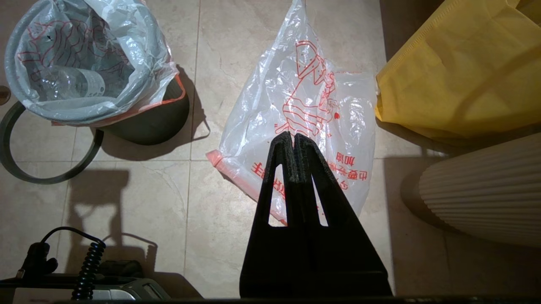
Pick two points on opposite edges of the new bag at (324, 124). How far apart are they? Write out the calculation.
Physical size ≈ 32.8 cm
Opposite edges: (246, 82), (374, 152)
Size in the image = sqrt((374 - 246)^2 + (152 - 82)^2) = 146 px
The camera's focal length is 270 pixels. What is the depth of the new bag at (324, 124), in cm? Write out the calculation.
Distance from the camera = focal length * physical size / size in the image = 270 * 32.8 / 146 = 60.7 cm
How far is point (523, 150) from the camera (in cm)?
35.3
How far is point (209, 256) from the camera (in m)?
0.63
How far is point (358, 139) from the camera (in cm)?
58.5
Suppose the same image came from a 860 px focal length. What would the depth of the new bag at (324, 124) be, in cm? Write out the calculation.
Distance from the camera = focal length * physical size / size in the image = 860 * 32.8 / 146 = 193.2 cm
